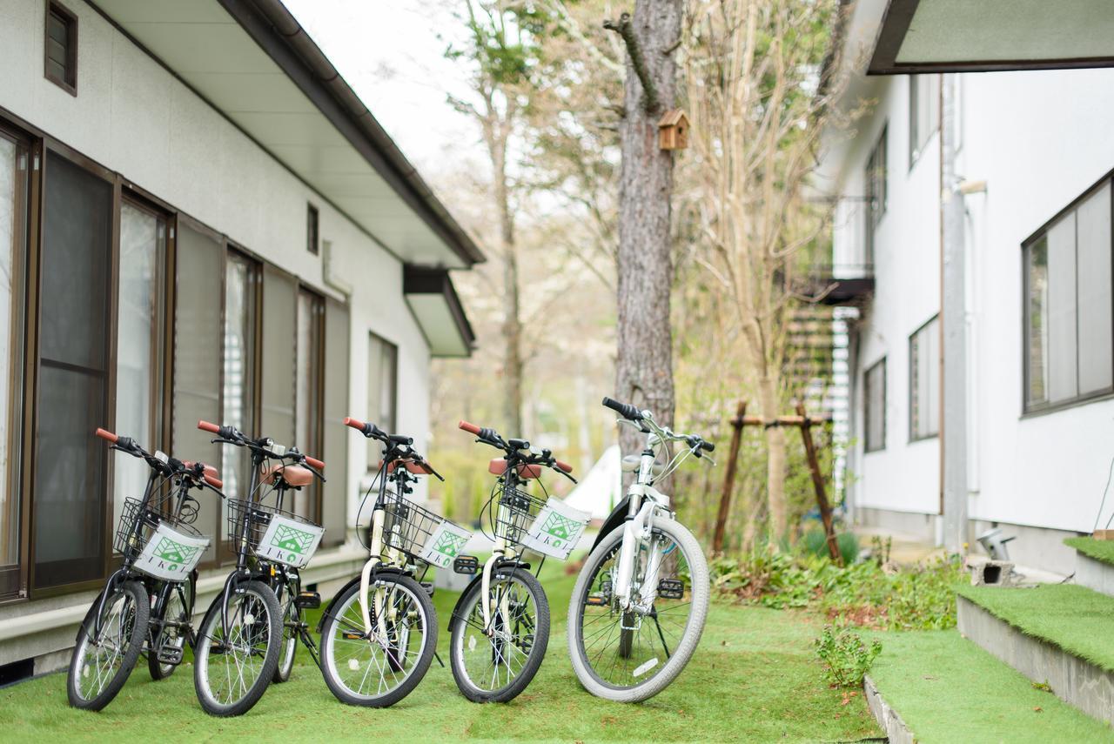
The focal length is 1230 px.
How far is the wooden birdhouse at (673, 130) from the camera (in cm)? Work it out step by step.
Edges: (673, 109), (673, 151)
Real size ~ 28.1 cm
Size in the image = 151 - 109 = 42 px
Depth = focal length * real size / size in the image = 1230 * 28.1 / 42 = 822.9 cm
